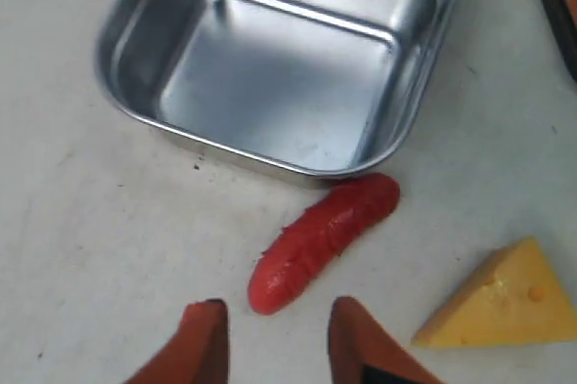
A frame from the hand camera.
**A vertical partition drawn in the image halfway between the sausage and the yellow cheese splits the picture in two. Which part holds the sausage: left or right?**
left

**Copying the photo's arrangement of the yellow cheese and the sausage onto a shelf, which side would the sausage occupy, right or left?**
left

**Which of the yellow cheese or the sausage has the larger y coordinate if y increases downward in the image?**
the yellow cheese

